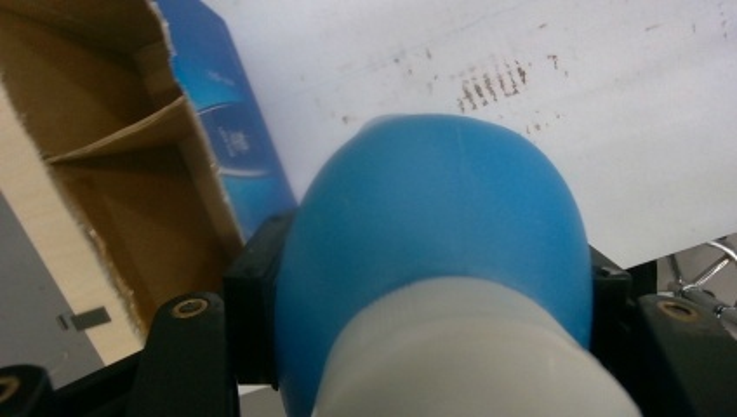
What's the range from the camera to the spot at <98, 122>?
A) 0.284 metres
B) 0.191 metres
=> A)
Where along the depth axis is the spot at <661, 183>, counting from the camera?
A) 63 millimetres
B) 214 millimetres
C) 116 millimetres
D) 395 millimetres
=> D)
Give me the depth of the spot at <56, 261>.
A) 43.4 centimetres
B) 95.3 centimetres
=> A)
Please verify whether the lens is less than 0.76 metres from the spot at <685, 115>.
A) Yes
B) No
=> A)
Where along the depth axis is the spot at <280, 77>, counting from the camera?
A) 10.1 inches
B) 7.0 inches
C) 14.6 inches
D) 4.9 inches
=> C)
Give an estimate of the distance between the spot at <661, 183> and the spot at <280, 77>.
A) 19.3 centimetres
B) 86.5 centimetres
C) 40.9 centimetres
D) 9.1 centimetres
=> C)
